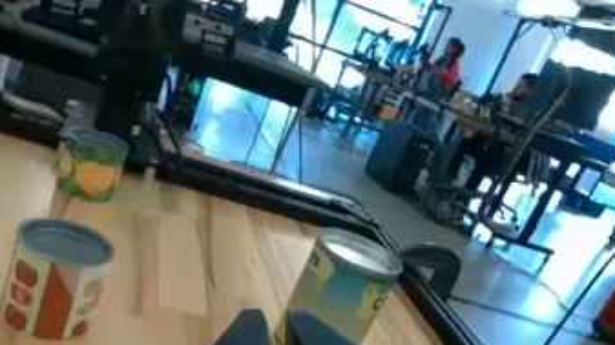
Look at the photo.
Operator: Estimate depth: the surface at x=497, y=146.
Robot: It's 13.2 feet away.
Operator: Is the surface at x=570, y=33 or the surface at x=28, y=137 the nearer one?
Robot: The surface at x=28, y=137.
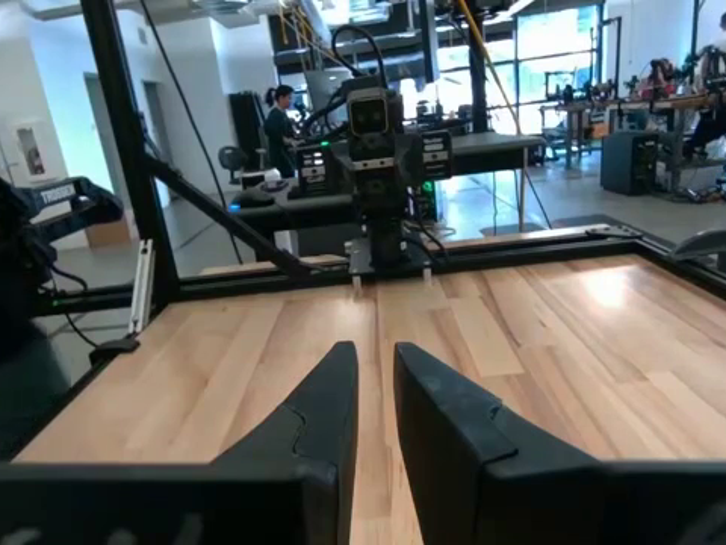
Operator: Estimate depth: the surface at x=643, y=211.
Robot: It's 13.0 feet away.
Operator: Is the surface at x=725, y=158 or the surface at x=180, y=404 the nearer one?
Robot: The surface at x=180, y=404.
